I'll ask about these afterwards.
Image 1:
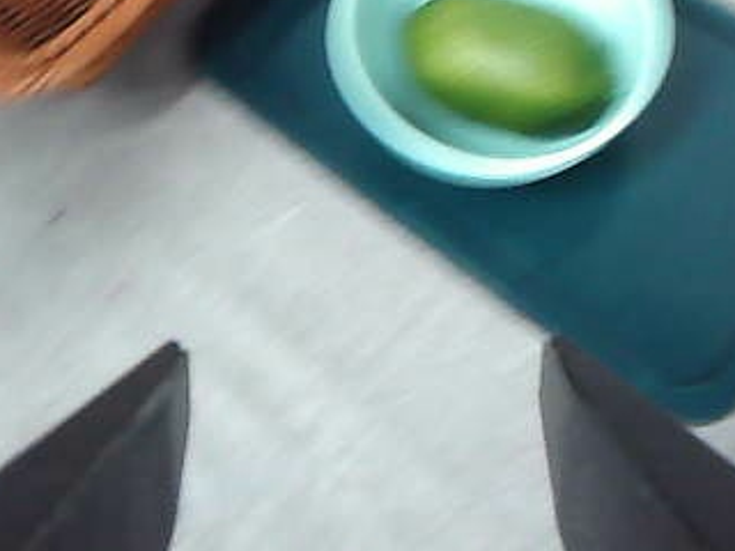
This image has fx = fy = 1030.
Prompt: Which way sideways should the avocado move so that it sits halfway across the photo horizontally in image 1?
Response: Left.

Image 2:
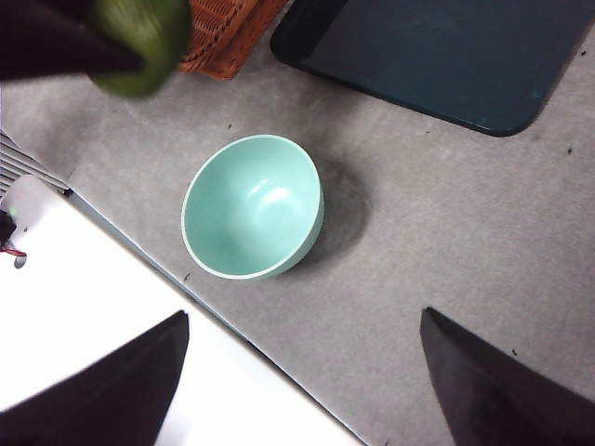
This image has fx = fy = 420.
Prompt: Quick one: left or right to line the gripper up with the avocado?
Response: Left.

